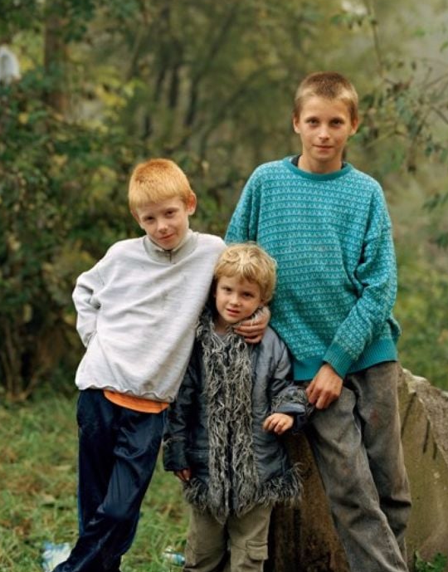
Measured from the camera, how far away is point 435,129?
5.60 meters

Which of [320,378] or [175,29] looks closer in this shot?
[320,378]

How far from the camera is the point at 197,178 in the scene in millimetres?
6926

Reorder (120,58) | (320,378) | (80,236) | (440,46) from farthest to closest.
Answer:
(120,58), (80,236), (440,46), (320,378)

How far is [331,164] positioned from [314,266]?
0.33 metres

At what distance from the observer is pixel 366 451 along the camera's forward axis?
10.9ft

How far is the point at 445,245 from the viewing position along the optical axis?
537cm

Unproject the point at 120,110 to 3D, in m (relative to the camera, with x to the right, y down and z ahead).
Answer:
(-1.14, -1.95, 11.30)

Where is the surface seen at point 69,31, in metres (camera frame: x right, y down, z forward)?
(-1.02, -1.68, 6.77)

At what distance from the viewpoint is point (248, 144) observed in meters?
12.8

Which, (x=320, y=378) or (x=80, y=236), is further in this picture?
(x=80, y=236)

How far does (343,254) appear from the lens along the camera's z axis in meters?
3.22

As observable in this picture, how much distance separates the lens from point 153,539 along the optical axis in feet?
15.0

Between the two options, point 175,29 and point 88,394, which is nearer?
point 88,394

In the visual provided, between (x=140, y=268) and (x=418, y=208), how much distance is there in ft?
26.2

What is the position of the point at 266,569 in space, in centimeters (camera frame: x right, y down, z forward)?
(15, 102, 365)

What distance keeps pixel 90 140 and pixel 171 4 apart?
224 inches

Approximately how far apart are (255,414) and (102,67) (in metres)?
7.13

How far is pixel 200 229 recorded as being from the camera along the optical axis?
267 inches

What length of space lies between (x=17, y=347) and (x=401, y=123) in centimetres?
310

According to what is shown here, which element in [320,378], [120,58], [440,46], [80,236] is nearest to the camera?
[320,378]

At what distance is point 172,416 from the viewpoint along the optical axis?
3.29m

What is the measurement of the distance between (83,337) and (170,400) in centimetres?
35
